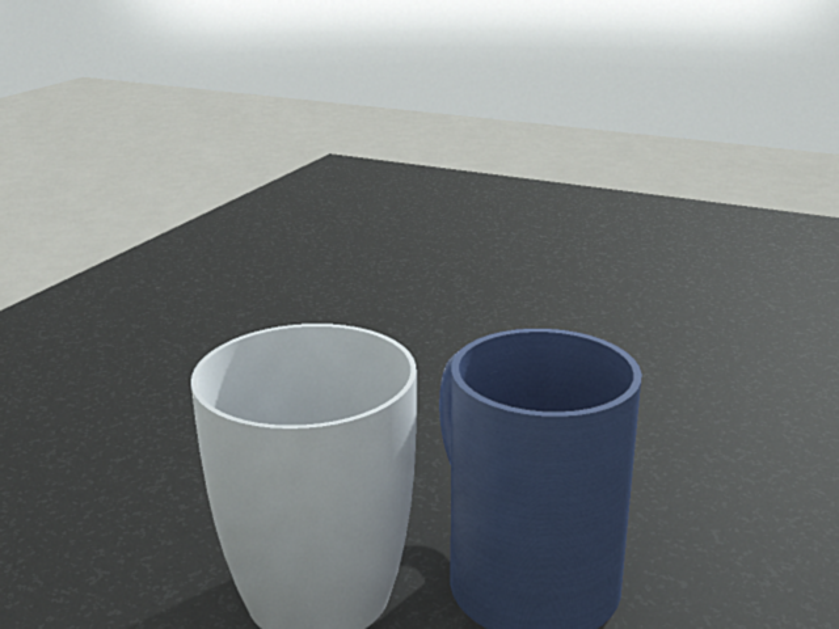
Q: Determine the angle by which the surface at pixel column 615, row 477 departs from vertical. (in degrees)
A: 0
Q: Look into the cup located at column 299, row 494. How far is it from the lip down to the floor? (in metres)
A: 0.11
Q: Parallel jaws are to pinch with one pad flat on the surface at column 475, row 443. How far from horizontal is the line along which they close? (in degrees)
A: 0
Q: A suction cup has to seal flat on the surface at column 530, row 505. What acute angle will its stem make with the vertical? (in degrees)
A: 90
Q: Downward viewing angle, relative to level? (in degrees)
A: 24
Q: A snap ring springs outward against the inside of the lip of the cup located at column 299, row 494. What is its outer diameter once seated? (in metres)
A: 0.09
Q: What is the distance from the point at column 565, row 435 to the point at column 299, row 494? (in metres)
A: 0.10
